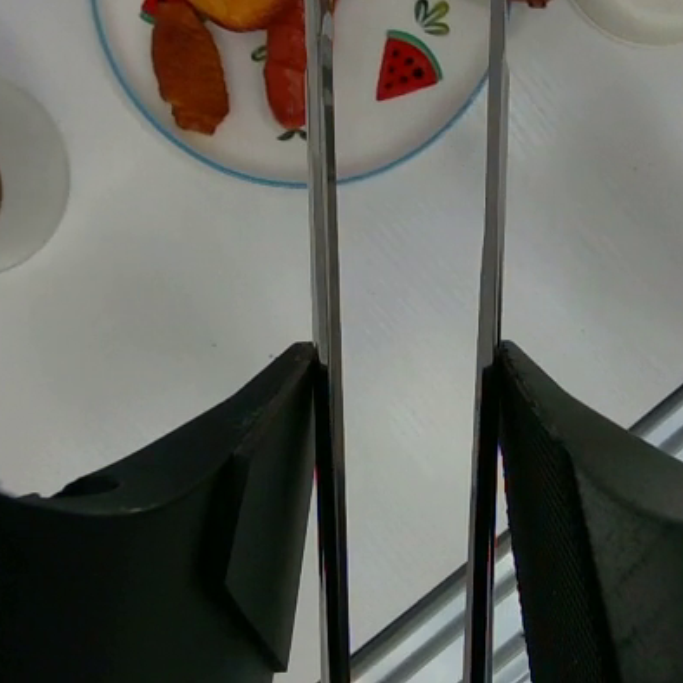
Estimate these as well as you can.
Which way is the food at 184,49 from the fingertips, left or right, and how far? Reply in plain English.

The side-to-side move that centers the gripper on the food at 184,49 is 4.2 inches left.

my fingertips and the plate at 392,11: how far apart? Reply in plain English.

The Euclidean distance from the gripper fingertips to the plate is 9.7 inches.

